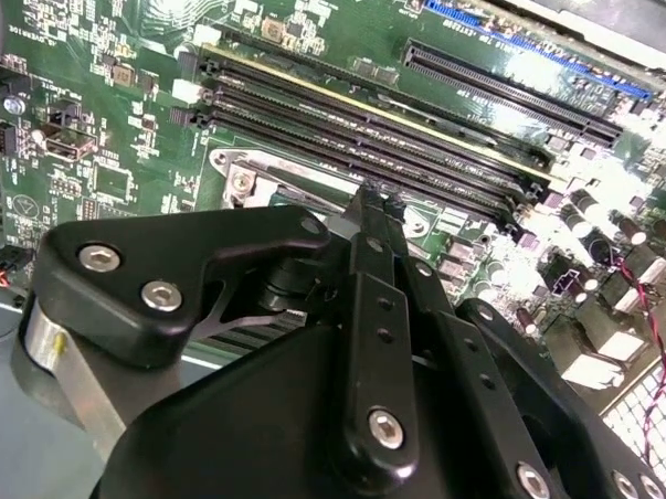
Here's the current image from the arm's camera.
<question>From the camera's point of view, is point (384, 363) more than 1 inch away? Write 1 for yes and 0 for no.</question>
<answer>1</answer>
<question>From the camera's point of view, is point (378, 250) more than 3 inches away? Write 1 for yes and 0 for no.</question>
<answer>1</answer>
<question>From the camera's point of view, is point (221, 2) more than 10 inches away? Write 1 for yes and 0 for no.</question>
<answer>0</answer>
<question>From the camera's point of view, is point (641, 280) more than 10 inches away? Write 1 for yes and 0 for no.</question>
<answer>0</answer>
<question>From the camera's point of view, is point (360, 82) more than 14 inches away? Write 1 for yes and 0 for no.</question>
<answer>0</answer>
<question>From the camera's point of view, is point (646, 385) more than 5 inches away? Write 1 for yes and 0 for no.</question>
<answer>1</answer>
